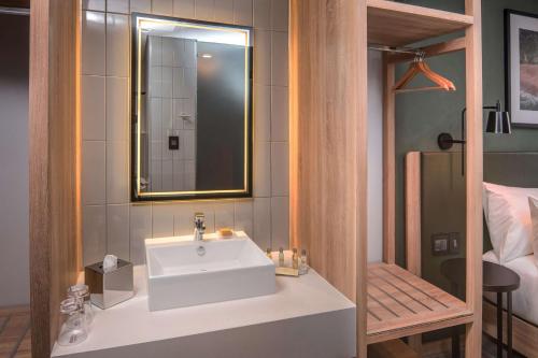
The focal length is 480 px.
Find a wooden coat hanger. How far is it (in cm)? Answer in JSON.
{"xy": [426, 73], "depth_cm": 203.8}
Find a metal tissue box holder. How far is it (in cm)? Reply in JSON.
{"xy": [110, 284], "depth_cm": 163.4}
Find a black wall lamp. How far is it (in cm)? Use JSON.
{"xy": [492, 127], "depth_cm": 227.0}
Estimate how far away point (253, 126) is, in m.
2.100
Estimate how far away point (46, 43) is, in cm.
135.2
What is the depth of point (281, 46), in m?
2.131
